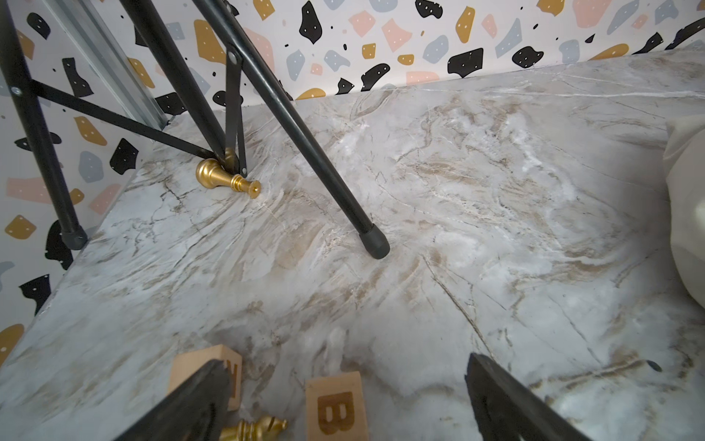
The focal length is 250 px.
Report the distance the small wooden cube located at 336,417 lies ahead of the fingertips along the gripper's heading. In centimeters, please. about 0.9cm
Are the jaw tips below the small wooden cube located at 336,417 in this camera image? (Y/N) N
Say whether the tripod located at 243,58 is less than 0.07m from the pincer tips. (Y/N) N
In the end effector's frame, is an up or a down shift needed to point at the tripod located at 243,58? up
